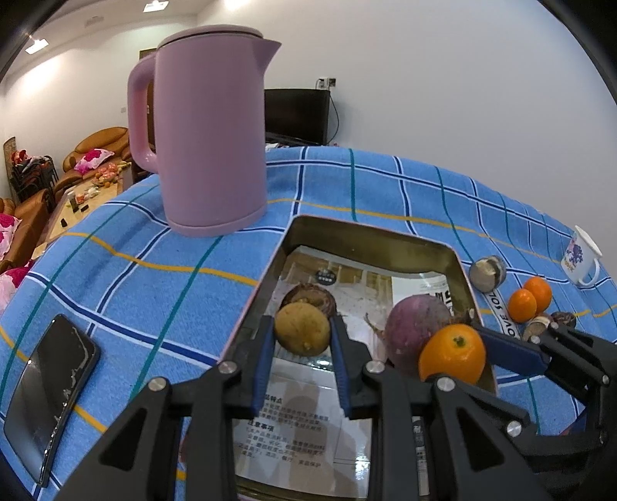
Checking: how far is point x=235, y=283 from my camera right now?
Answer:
19.2 centimetres.
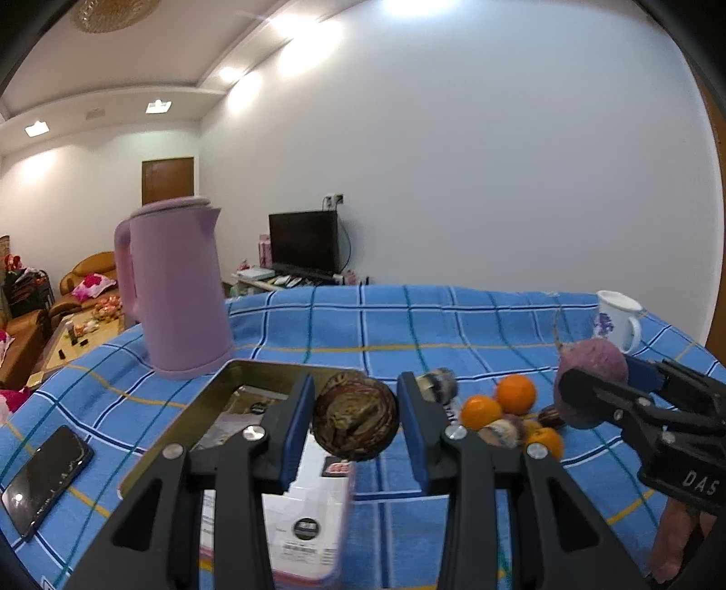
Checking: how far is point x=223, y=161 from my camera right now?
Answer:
286.4 centimetres.
